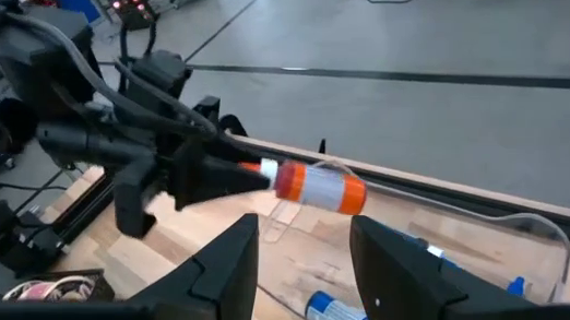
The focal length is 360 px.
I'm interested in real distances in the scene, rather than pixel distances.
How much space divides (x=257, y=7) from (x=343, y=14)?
4.324ft

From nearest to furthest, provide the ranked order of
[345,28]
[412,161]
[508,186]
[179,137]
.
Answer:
[179,137] → [508,186] → [412,161] → [345,28]

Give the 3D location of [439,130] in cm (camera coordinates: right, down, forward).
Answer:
(73.7, -14.0, 173.0)

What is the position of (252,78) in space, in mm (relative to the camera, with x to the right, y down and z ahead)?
(-255, -642, 2810)

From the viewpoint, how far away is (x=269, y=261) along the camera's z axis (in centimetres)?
49.0

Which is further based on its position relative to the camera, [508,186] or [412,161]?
[412,161]

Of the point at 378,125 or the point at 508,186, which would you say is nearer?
the point at 508,186

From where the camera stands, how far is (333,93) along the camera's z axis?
2268mm

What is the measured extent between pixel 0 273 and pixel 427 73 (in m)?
2.096

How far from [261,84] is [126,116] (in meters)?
2.461

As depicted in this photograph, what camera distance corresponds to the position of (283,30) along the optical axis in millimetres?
3256

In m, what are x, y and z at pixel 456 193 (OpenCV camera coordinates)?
(0.217, 0.043, 0.456)

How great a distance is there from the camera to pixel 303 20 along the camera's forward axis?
3.252m

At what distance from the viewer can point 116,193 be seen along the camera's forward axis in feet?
0.804

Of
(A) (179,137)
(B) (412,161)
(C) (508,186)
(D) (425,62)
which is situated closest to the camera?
(A) (179,137)

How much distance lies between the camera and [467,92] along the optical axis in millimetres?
1844

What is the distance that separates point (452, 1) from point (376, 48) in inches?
25.63

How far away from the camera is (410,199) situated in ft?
1.591

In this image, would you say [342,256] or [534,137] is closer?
[342,256]

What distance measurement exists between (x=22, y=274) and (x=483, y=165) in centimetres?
158.1

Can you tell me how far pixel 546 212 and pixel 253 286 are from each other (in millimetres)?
424

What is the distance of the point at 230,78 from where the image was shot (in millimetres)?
2945

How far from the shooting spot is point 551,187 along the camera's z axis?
1.336m
